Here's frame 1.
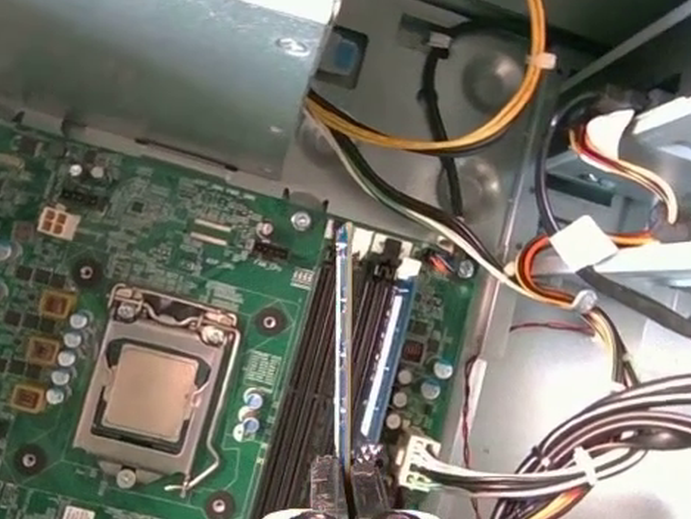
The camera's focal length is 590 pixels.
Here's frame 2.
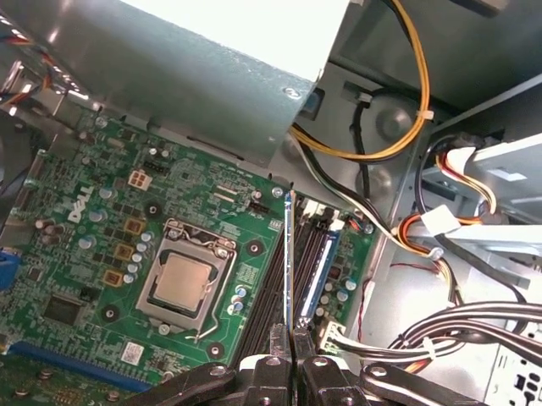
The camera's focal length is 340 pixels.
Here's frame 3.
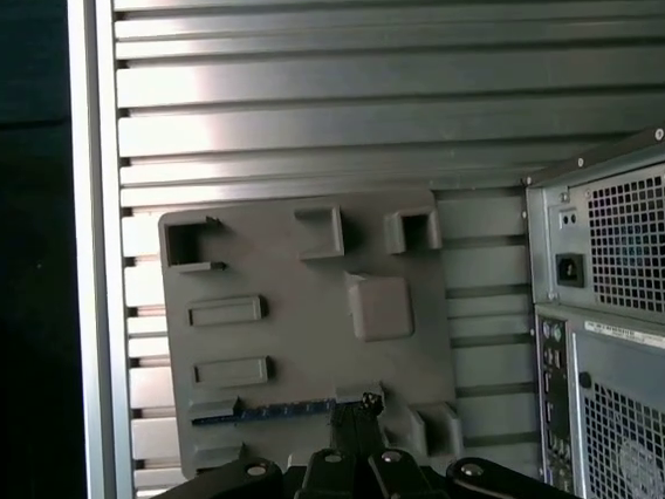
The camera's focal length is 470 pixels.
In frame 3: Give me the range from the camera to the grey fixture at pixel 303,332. That's 36.0cm.
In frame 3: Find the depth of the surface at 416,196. I'd say 36.7cm.
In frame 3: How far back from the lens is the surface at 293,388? The surface at 293,388 sits about 35.9cm away.
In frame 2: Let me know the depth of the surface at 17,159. 17.0cm.
